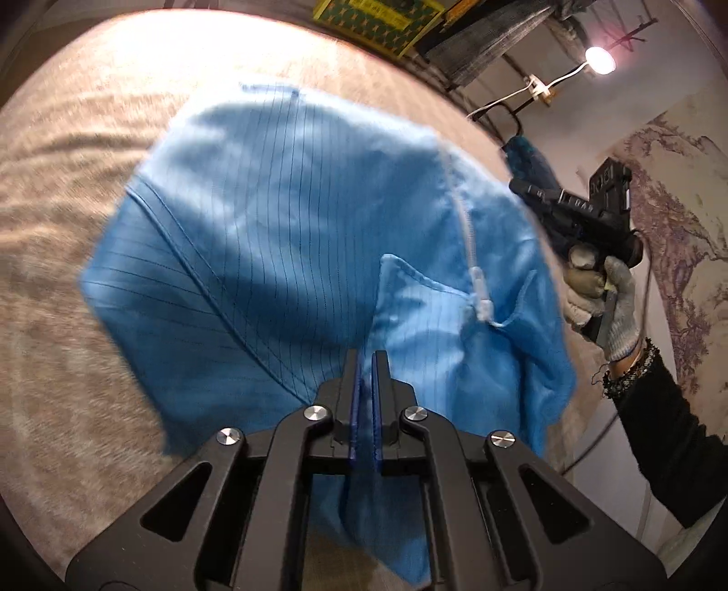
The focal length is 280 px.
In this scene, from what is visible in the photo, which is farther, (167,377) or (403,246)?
(403,246)

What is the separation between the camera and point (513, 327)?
16.6 centimetres

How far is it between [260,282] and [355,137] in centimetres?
10.9

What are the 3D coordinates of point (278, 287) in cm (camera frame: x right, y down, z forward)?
(-3.7, -0.2, 11.6)

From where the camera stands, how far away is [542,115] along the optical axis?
1217mm

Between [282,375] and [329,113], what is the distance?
0.155 m

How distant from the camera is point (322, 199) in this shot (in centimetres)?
14.0

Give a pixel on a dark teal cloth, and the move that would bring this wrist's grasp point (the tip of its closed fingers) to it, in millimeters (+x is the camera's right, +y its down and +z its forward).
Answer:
[528, 159], offset (375, -340, 391)

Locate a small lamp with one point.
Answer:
[600, 61]

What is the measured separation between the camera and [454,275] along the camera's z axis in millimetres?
169

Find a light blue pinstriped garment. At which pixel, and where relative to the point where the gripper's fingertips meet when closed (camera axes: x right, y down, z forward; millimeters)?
(272, 227), offset (-43, -64, -7)

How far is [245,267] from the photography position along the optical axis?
10.9 centimetres

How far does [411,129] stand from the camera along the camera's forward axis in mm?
193

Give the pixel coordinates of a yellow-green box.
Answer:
(377,22)

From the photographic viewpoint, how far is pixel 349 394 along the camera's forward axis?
0.091 metres

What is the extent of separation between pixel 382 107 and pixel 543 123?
5.252ft

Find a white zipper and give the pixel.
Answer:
[468, 245]

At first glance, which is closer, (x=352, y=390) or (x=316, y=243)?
(x=352, y=390)

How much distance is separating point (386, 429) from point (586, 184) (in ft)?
5.135

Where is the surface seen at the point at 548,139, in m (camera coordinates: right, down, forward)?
(1.055, -0.878, 1.200)

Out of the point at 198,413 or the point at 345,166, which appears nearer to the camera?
the point at 198,413

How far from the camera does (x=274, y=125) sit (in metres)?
0.135
